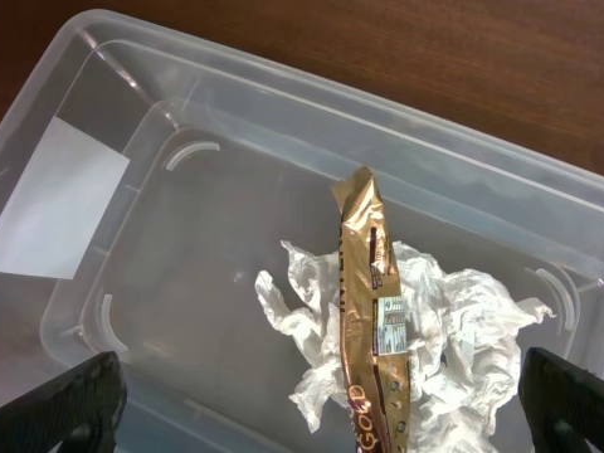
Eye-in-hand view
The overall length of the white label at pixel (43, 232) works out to 3.2 inches.
